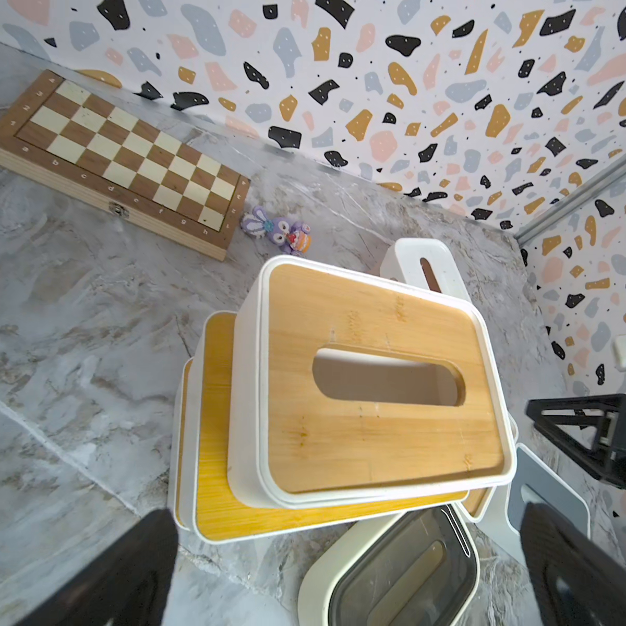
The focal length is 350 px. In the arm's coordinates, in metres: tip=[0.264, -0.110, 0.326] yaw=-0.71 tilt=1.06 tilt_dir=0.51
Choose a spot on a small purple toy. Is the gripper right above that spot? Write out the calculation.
Small purple toy: pixel (292, 238)
Going straight down, the gripper lands at: (233, 527)
Offset right in the picture ≈ 0.068 m
Offset up in the picture ≈ 0.330 m
Picture right, in the arm's axes = (cos(yaw), sin(yaw)) = (cos(-0.71), sin(-0.71)) = (0.758, -0.652)
Picture up, in the arm's axes = (-sin(yaw), cos(yaw)) = (0.652, 0.758)
Move = offset right × picture right + offset up × picture up = 0.068 × (0.758, -0.652) + 0.330 × (0.652, 0.758) = (0.267, 0.206) m
New position = tip + move = (0.264, -0.110) + (0.267, 0.206) = (0.531, 0.096) m
Distance to move = √(0.267² + 0.206²) = 0.337 m
Lined up (within 0.02 m)? 0.337 ≥ 0.02, so no
